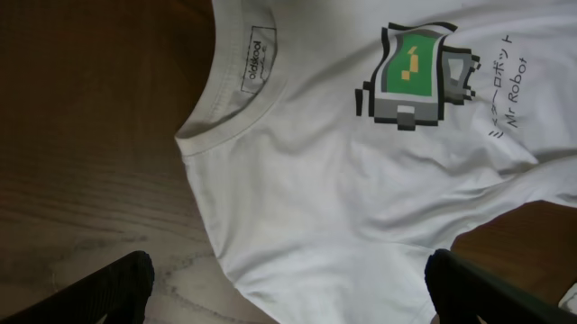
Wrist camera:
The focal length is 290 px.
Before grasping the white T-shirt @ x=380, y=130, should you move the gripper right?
yes
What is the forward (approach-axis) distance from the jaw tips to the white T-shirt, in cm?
Around 20.4 cm forward.
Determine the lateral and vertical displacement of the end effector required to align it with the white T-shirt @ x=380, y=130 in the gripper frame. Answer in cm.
It's 8.9 cm right and 2.6 cm down in the gripper's frame.
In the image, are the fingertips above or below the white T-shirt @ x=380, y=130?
In the image, the fingertips are below the white T-shirt @ x=380, y=130.
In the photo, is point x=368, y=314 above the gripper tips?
No.
